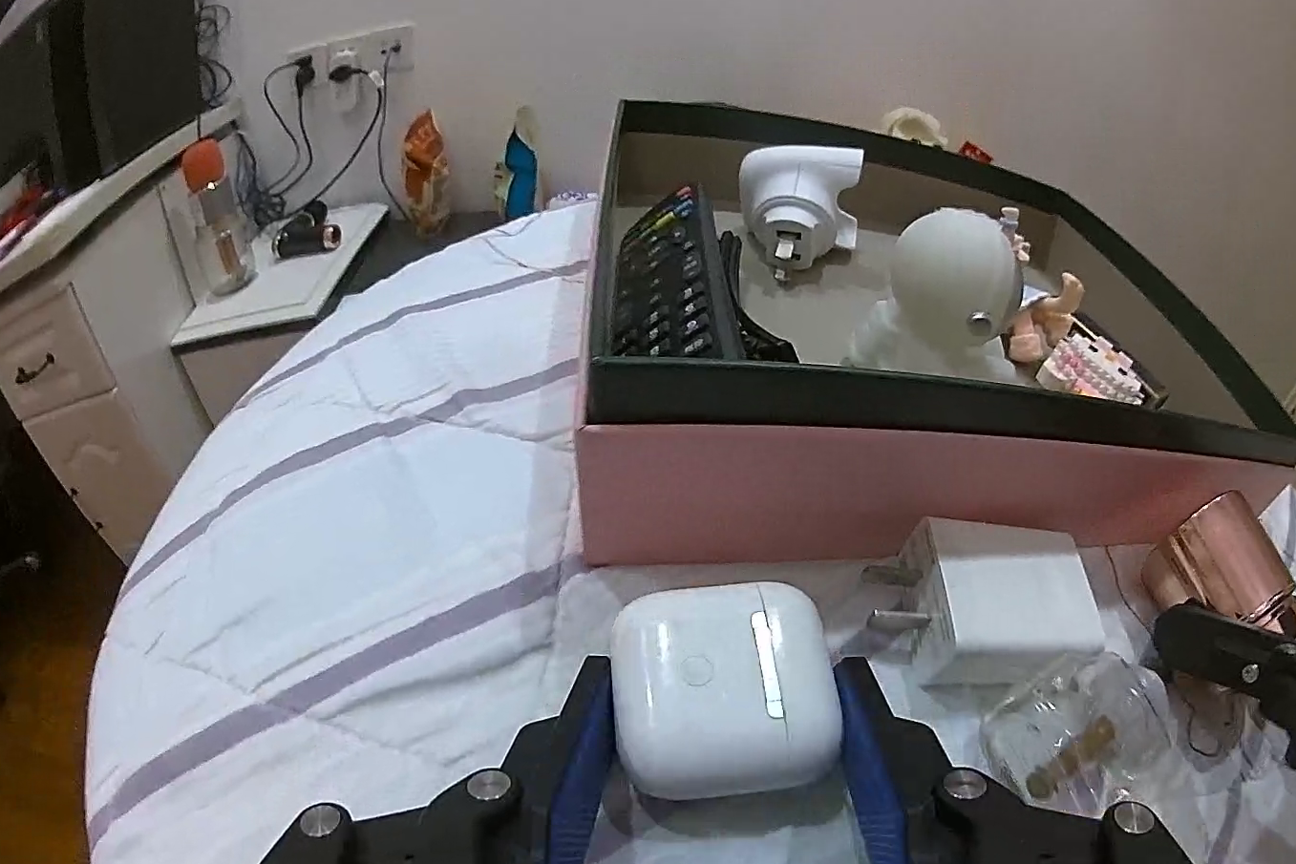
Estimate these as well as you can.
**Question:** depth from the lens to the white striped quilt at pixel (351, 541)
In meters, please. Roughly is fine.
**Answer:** about 0.13 m

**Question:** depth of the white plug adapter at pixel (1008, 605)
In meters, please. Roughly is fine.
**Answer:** about 0.12 m

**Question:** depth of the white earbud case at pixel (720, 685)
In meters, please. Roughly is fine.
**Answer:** about 0.10 m

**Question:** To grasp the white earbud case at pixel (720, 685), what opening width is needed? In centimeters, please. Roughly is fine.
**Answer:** about 4 cm

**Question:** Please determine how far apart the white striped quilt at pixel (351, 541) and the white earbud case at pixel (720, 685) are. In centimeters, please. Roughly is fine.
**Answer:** about 10 cm

